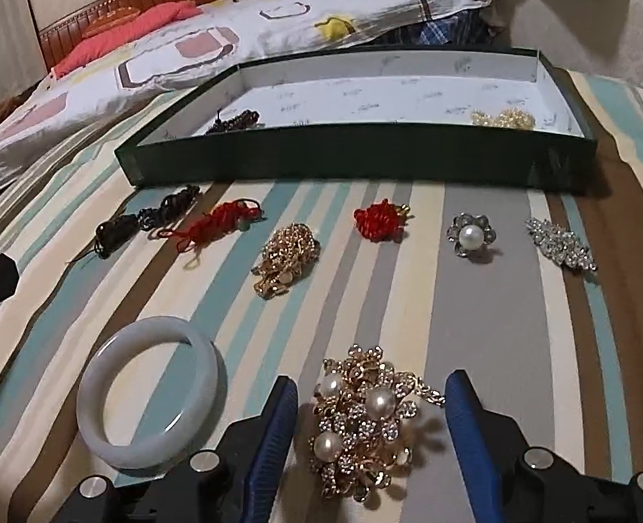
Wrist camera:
**Question:** Is the distance from the camera to the gold pearl brooch @ (371, 431) greater than the distance to the spot at pixel (259, 198)?
A) No
B) Yes
**Answer:** A)

**Question:** How far is the spot at pixel (146, 282) from me, looking through this camera?
A) 36.0 centimeters
B) 19.8 centimeters
**Answer:** B)

**Question:** Where along the depth axis is the spot at pixel (478, 116), counting from the camera?
A) 12.4 centimeters
B) 24.9 centimeters
**Answer:** B)

**Question:** Is the spot at pixel (533, 74) nearer to the camera than the spot at pixel (634, 451), or the other way round?
A) the spot at pixel (533, 74)
B) the spot at pixel (634, 451)
**Answer:** B)

**Question:** How far is the gold pearl brooch @ (371, 431) from the spot at pixel (527, 265)?
A) 10.2 centimeters
B) 4.9 centimeters
**Answer:** A)

**Question:** Which is nearer to us in this shot, the spot at pixel (527, 265) or the spot at pixel (578, 89)?
A) the spot at pixel (527, 265)
B) the spot at pixel (578, 89)
**Answer:** A)

**Question:** Distance, the spot at pixel (533, 74) to the spot at pixel (146, 282)?
A) 37.3 centimeters
B) 66.6 centimeters
**Answer:** A)

**Question:** Say how far the spot at pixel (578, 89) is from the spot at pixel (634, 451).
A) 57.5 centimeters
B) 97.7 centimeters
C) 33.8 centimeters
D) 166.1 centimeters
**Answer:** C)

